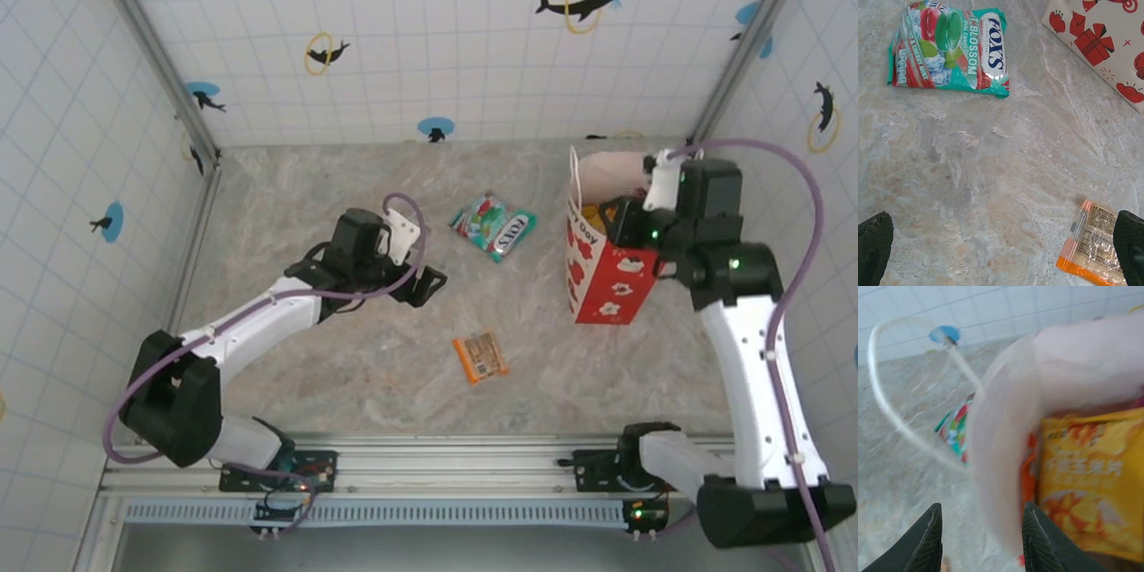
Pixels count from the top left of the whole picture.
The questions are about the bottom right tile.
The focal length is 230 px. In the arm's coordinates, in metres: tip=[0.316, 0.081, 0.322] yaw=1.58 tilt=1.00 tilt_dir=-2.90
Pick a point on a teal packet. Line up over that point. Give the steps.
Teal packet: pixel (958, 429)
Going straight down, the gripper lands at: (1051, 545)
Error right in the image ≈ -0.150 m
Error up in the image ≈ 0.212 m
Image right, in the arm's axes = (cos(yaw), sin(yaw)) = (cos(1.58), sin(1.58)) = (-0.009, 1.000)
Image up, in the arm's axes = (-sin(yaw), cos(yaw)) = (-1.000, -0.009)
Move = error right * image right + error up * image up = -0.150 * (-0.009, 1.000) + 0.212 * (-1.000, -0.009) = (-0.211, -0.152) m
New position = tip + move = (0.316, 0.081) + (-0.211, -0.152) = (0.105, -0.071) m
Length of the move = sqrt((-0.211)^2 + (-0.152)^2) = 0.260 m
Lined up to begin with (within 0.02 m)? 0.260 >= 0.02, so no
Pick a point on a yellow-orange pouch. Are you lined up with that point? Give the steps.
Yellow-orange pouch: pixel (1095, 482)
Going straight down, the gripper lands at: (1051, 545)
Error right in the image ≈ 0.062 m
Error up in the image ≈ 0.051 m
Image right, in the arm's axes = (cos(yaw), sin(yaw)) = (cos(1.58), sin(1.58)) = (-0.009, 1.000)
Image up, in the arm's axes = (-sin(yaw), cos(yaw)) = (-1.000, -0.009)
Move = error right * image right + error up * image up = 0.062 * (-0.009, 1.000) + 0.051 * (-1.000, -0.009) = (-0.052, 0.062) m
New position = tip + move = (0.316, 0.081) + (-0.052, 0.062) = (0.264, 0.143) m
Length of the move = sqrt((-0.052)^2 + 0.062^2) = 0.081 m
Lined up (within 0.02 m)? 0.081 >= 0.02, so no
